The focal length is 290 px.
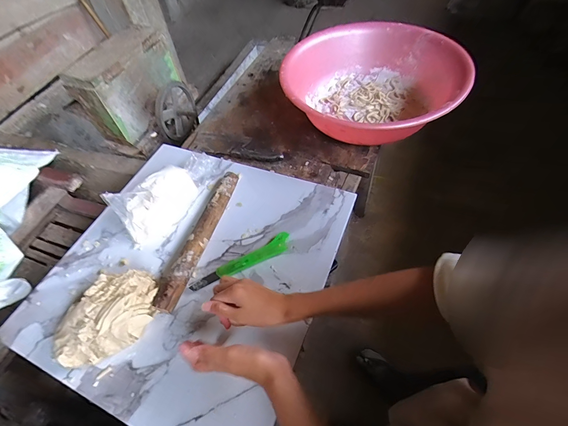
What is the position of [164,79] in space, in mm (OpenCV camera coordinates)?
(-438, -493, 1080)

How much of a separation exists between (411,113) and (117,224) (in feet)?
2.386

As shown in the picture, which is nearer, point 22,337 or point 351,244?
point 22,337

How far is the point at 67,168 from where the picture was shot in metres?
1.091

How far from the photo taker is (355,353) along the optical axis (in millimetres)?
1126

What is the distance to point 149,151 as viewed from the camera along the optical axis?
3.393ft

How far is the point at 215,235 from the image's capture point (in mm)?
574

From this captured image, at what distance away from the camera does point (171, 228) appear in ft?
1.944

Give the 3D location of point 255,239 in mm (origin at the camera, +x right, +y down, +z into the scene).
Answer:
(-54, 50, 559)

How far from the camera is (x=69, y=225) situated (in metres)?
1.129

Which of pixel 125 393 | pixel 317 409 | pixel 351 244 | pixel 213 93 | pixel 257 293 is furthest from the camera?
pixel 213 93

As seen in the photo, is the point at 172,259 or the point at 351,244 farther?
the point at 351,244

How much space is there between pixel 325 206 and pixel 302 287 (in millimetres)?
173

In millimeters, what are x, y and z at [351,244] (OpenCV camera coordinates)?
(349, 162, 1516)

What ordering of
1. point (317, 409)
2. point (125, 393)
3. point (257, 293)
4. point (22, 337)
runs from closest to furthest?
1. point (257, 293)
2. point (125, 393)
3. point (22, 337)
4. point (317, 409)

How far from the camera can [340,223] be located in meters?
0.564

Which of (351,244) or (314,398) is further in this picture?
(351,244)

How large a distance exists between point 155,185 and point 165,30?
1648 mm

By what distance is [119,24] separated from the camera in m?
1.590

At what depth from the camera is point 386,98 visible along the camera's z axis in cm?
76.0

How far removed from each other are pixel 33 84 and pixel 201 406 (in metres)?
1.695

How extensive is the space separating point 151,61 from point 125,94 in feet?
0.527

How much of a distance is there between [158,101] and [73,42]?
1033 mm
